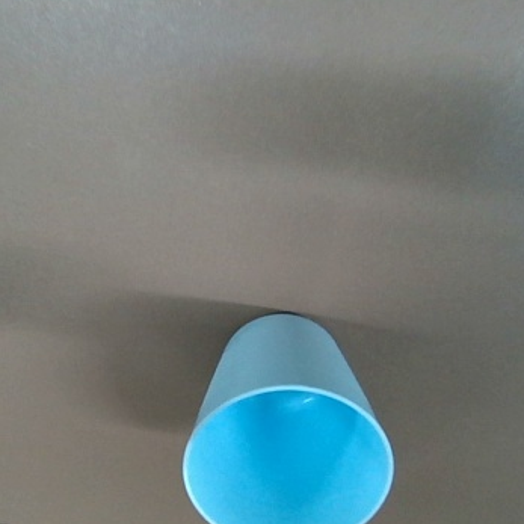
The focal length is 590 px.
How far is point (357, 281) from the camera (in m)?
0.267
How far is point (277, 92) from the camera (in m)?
0.232
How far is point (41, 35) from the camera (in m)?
0.227
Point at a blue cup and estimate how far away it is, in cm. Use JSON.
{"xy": [287, 465], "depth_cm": 26.7}
